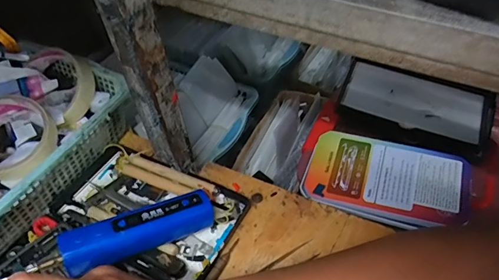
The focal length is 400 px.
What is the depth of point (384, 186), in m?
0.447
